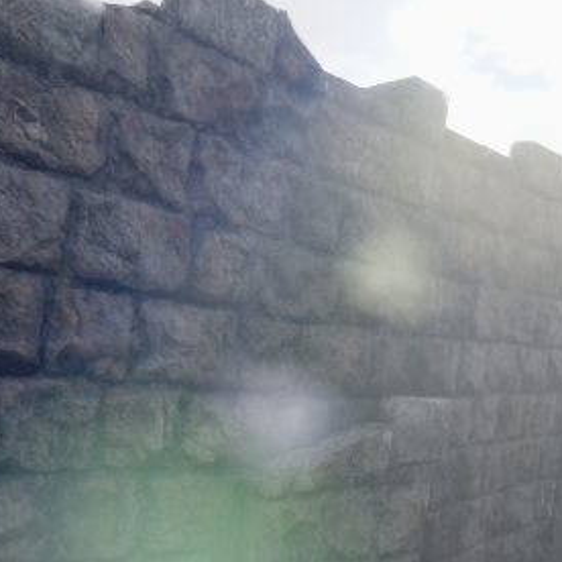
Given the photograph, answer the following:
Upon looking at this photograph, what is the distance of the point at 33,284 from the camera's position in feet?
9.06

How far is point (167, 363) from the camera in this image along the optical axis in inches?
124

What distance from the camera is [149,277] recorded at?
3089mm

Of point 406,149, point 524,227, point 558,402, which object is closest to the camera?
point 406,149

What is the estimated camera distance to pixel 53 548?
2818mm

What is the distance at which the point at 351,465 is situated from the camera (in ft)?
11.7

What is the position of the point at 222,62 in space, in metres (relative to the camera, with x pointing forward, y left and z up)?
(3.34, 0.26, 1.05)

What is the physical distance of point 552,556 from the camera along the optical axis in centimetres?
666

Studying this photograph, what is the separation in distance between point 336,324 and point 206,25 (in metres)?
1.72

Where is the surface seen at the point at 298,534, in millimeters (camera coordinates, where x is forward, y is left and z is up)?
(3370, -104, -1357)

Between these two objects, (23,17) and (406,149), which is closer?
(23,17)

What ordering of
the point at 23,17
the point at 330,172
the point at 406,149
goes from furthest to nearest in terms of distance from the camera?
the point at 406,149 → the point at 330,172 → the point at 23,17

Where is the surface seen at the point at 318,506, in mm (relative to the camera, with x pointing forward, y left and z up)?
(3446, -217, -1231)

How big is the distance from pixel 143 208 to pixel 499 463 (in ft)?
12.2

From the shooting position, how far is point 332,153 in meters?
3.79

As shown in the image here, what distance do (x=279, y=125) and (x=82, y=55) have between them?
1063mm

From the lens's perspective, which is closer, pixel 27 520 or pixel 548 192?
pixel 27 520

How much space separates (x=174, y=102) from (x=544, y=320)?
3.80m

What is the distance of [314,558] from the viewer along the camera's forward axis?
345 centimetres

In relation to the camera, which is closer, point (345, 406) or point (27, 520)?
point (27, 520)

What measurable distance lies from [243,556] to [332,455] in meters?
0.70

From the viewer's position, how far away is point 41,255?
2784mm

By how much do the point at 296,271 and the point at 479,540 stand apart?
9.82ft
